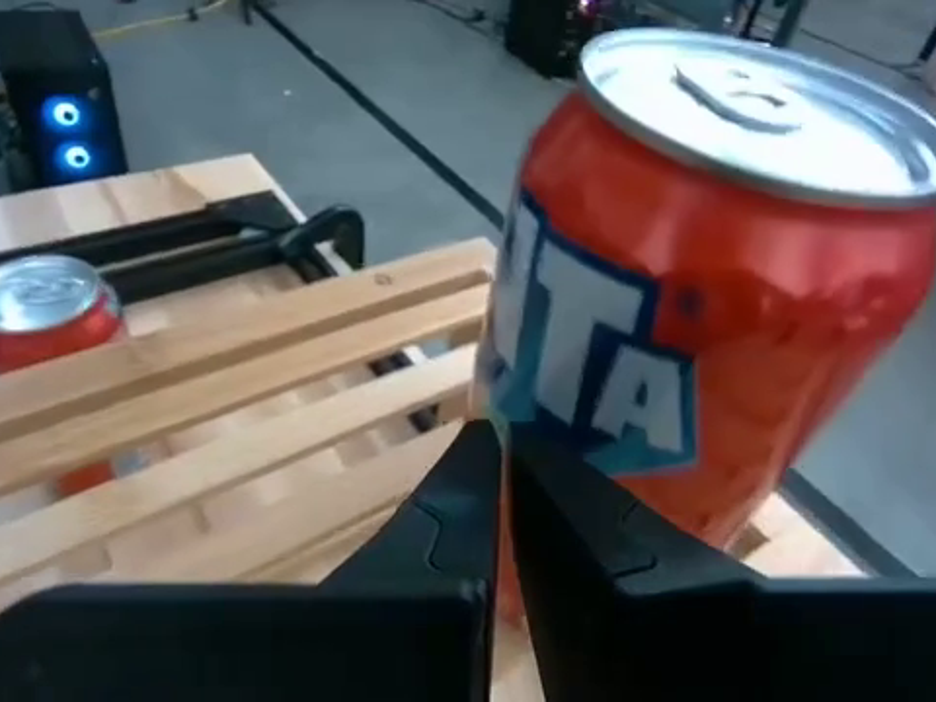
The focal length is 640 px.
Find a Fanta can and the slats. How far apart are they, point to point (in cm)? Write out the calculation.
Fanta can: at (714, 293), depth ≈ 8.9 cm
Slats: at (186, 422), depth ≈ 19.1 cm
Gap across the image ≈ 12.2 cm
Depth gap = 19.1 - 8.9 = 10.2 cm
Total distance = √(gap across the image² + depth gap²) = √(12.2² + 10.2²) = 15.9 cm
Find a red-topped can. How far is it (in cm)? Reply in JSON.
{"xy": [39, 311], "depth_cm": 28.3}
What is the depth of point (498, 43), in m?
3.597
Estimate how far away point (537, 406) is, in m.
0.111
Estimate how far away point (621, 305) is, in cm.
9.5
